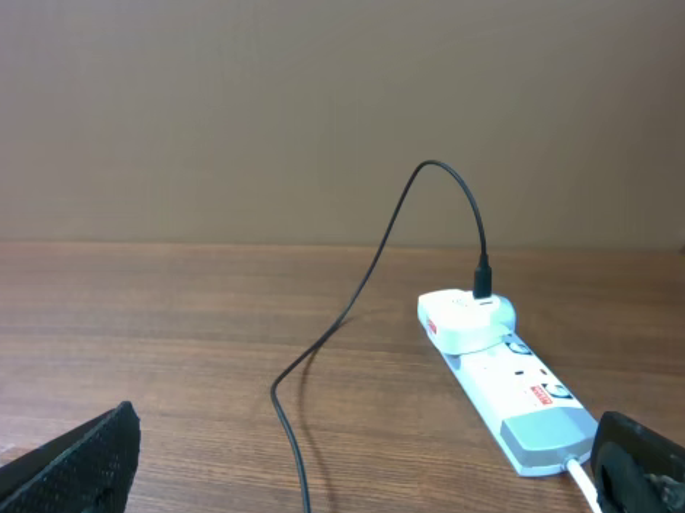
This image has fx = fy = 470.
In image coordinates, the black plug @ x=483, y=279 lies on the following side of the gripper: right.
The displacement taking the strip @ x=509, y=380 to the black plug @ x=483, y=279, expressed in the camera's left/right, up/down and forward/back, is 1.0 cm to the left, 7.1 cm up and 3.7 cm forward.
